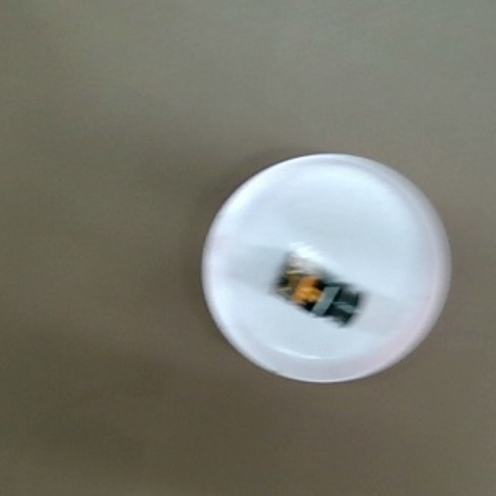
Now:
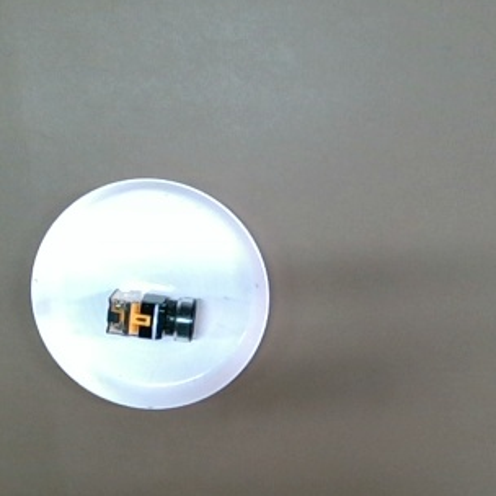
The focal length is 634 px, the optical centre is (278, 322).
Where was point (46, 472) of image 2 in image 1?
[149, 386]
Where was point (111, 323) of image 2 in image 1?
[279, 286]
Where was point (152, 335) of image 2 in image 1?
[312, 311]
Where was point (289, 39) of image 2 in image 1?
out of view
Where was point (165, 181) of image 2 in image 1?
[387, 172]
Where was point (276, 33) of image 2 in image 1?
out of view
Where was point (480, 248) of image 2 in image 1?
out of view
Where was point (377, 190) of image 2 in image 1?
out of view
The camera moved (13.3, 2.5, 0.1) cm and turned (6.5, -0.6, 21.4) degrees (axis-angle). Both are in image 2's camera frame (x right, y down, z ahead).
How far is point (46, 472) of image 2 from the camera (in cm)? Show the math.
In image 1: (149, 386)
Lens distortion: small
With the camera's turn undone = (149, 386) rotated by (-6.5, 0.6, -21.4) degrees = (199, 501)
Shift in x = 199 − 46 = 153 px
Pixels from centre = 199 − 278 = -79 px
Depth = (focal length × move right − pixels from centre × move ahead) / shift = (634 × 13.3 − (-79) × 0.1) / 153 = (8432.2 − (-7.9)) / 153 = 8440.1 / 153 = 55.2 cm
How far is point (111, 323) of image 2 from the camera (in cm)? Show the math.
In image 1: (279, 286)
Lens distortion: small
With the camera's turn undone = (279, 286) rotated by (-6.5, 0.6, -21.4) degrees = (286, 357)
Shift in x = 286 − 111 = 175 px
Pixels from centre = 286 − 278 = 8 px
Depth = (focal length × move right − pixels from centre × move ahead) / shift = (634 × 13.3 − 8 × 0.1) / 175 = (8432.2 − 0.8) / 175 = 8431.4 / 175 = 48.2 cm
